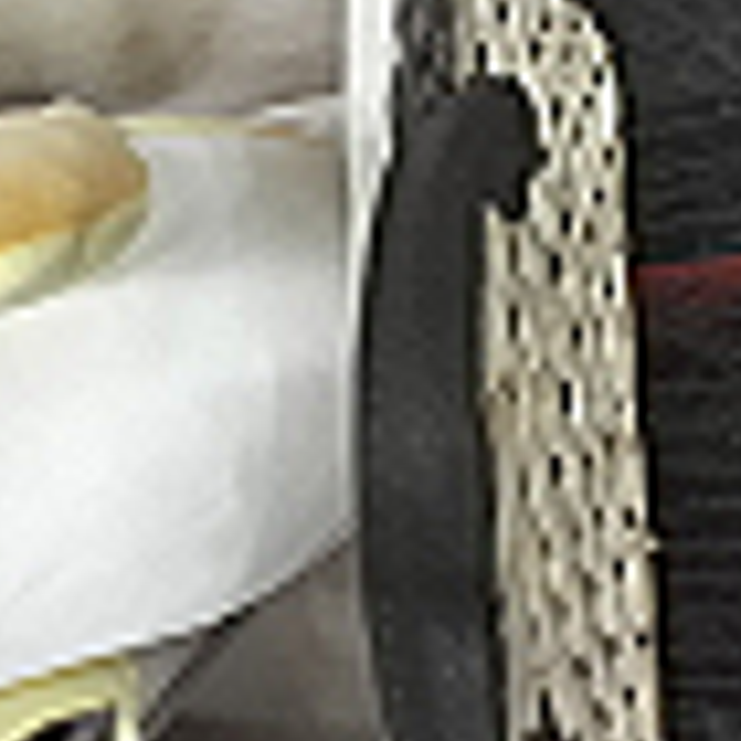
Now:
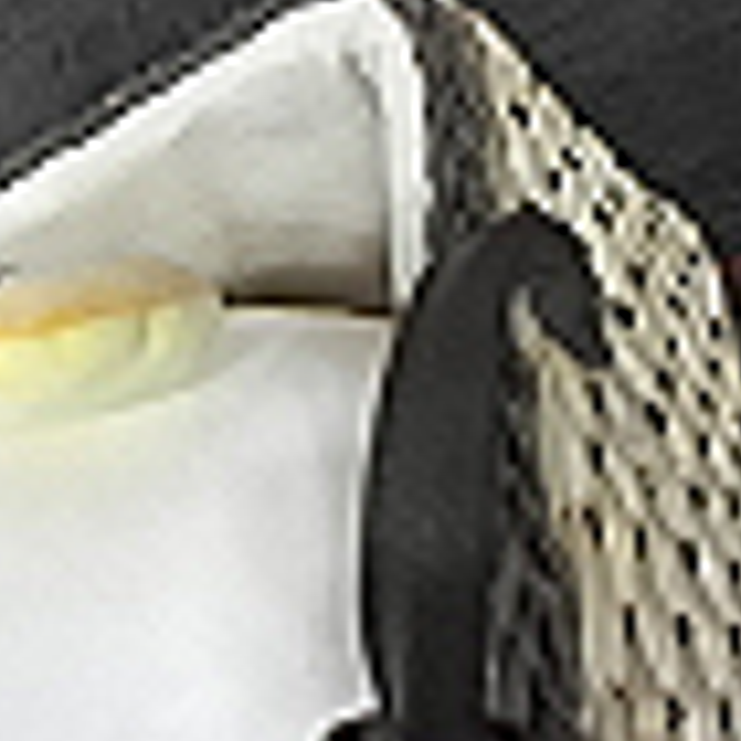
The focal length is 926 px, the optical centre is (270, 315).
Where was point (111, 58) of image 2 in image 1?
out of view
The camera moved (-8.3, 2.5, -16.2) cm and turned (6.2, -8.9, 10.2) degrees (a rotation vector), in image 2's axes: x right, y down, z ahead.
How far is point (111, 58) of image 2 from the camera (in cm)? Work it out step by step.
Match in image 1: out of view, so can't triangulate
Depth by eye ≈ 76.4 cm
